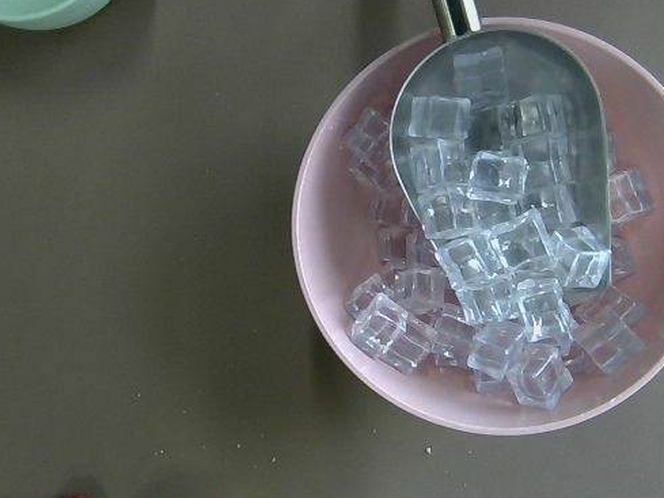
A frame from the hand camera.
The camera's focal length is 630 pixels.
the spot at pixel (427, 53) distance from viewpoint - 0.314 meters.
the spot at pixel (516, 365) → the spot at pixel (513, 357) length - 0.005 meters.
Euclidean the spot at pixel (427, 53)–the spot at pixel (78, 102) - 0.245 meters.
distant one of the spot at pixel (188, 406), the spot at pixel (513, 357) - The spot at pixel (188, 406).
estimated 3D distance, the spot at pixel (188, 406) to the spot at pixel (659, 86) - 0.325 meters.
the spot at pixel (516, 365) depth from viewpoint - 0.314 meters.
